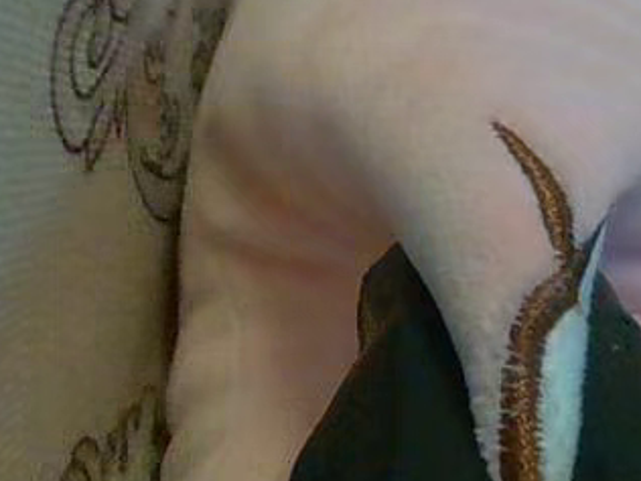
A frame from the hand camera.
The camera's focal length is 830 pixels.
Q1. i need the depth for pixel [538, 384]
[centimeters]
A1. The camera is 6.2 centimeters from pixel [538, 384].

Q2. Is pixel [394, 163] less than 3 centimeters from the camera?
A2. No

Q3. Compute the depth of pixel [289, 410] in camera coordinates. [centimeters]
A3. It's about 12.9 centimeters away.

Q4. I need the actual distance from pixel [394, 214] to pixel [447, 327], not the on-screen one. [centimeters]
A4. approx 1.4 centimeters

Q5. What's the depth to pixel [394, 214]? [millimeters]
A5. Close to 77 millimeters.

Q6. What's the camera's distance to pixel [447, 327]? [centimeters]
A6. Close to 6.7 centimeters.

